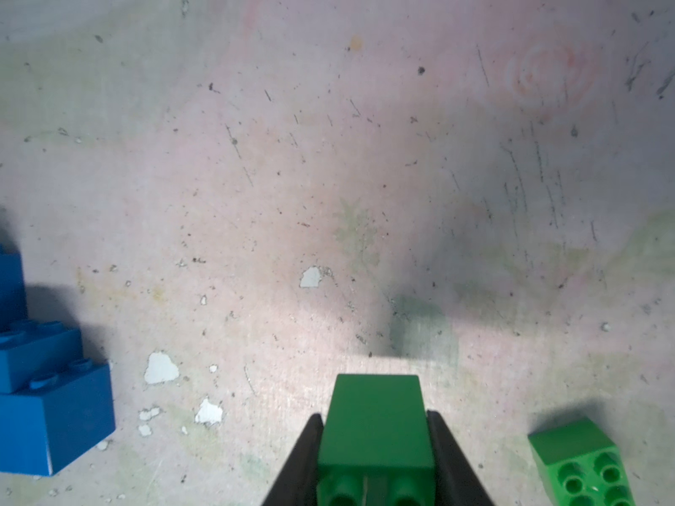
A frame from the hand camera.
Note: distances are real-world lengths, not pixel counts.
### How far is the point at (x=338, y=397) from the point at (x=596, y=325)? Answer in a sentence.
The direct distance between the point at (x=338, y=397) and the point at (x=596, y=325) works out to 130 mm.

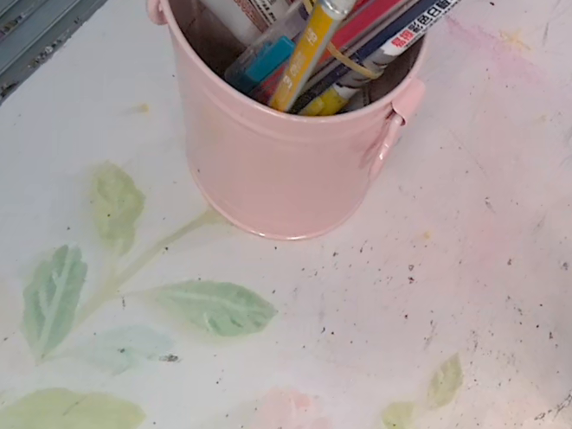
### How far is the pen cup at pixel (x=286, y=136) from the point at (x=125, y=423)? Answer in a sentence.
The direct distance between the pen cup at pixel (x=286, y=136) and the point at (x=125, y=423) works out to 144 mm.

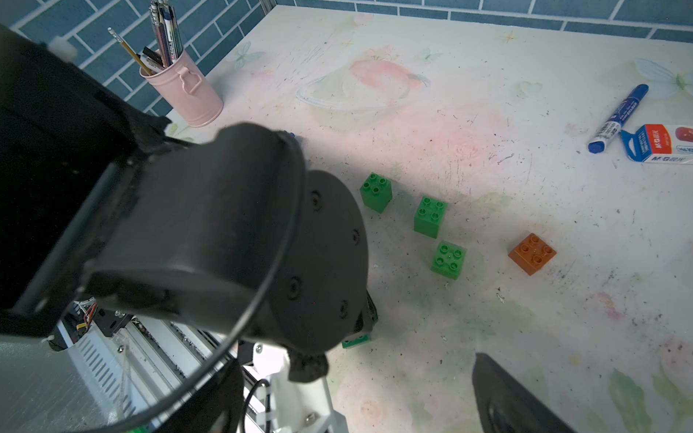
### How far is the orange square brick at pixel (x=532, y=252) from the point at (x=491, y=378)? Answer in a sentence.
The direct distance between the orange square brick at pixel (x=532, y=252) and the point at (x=491, y=378) works out to 257 mm.

